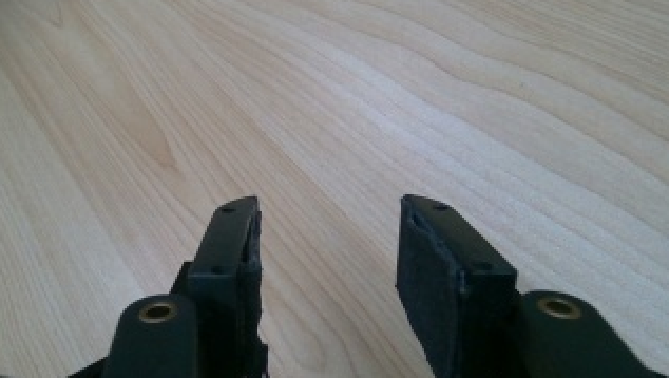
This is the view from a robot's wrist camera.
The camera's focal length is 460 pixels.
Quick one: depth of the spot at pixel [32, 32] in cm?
25.6

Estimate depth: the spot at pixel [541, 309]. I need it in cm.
7.1

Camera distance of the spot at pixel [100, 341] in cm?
15.9

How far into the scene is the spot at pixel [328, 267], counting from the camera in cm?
15.9

